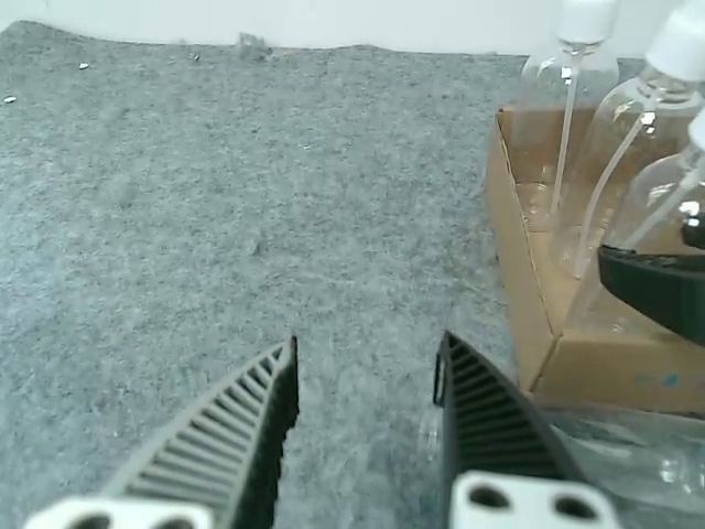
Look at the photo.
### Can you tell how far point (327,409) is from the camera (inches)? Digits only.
8.3

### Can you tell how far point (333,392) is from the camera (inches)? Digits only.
8.4

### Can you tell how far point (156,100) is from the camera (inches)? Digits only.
15.4

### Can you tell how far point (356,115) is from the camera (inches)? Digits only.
14.4

